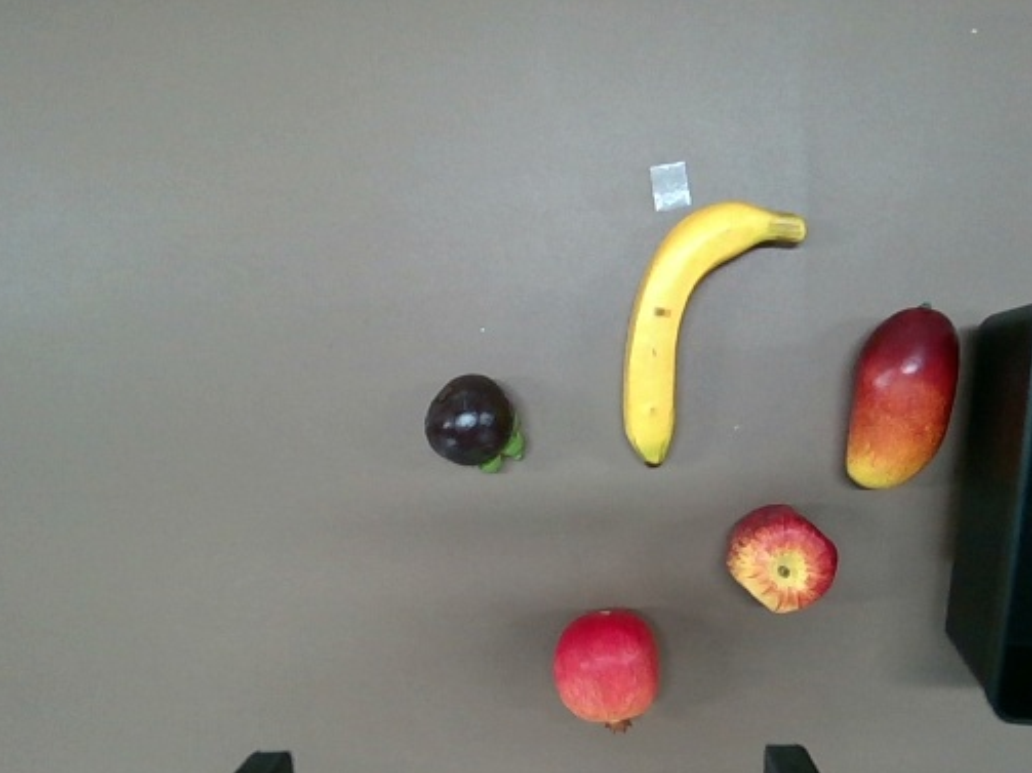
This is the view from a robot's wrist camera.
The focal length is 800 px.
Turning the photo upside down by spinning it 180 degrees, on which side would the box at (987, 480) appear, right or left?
Left.
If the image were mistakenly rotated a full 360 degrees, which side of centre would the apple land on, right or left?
Right.
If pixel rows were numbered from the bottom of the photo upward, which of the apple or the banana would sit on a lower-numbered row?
The apple.
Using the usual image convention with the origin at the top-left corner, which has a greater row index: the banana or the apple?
The apple.
